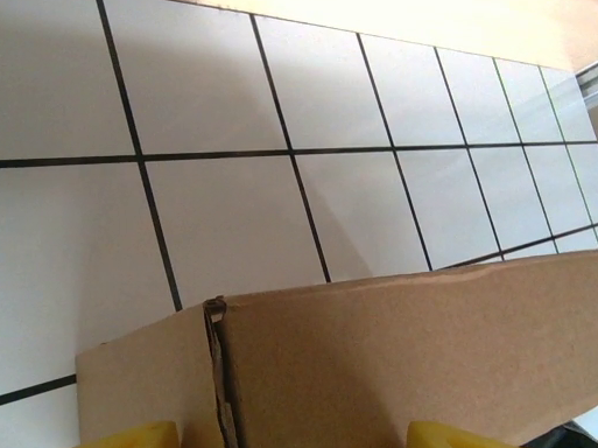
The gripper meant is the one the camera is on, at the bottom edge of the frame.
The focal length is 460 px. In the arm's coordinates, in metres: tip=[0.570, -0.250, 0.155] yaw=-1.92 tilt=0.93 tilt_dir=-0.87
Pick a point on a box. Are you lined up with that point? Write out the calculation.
Box: at (292, 391)
Where the gripper would land if it went straight down: (290, 442)
Error right in the image ≈ -0.005 m
Error up in the image ≈ 0.009 m
Image right, in the arm's axes = (cos(yaw), sin(yaw)) = (cos(-1.92), sin(-1.92)) = (-0.342, -0.940)
Image up, in the arm's axes = (-sin(yaw), cos(yaw)) = (0.940, -0.342)
Move = error right × image right + error up × image up = -0.005 × (-0.342, -0.940) + 0.009 × (0.940, -0.342) = (0.010, 0.002) m
Goal = tip + move = (0.570, -0.250) + (0.010, 0.002) = (0.580, -0.248) m
Distance to move = √(0.010² + 0.002²) = 0.010 m
Lined up (within 0.02 m)? 0.010 < 0.02, so yes
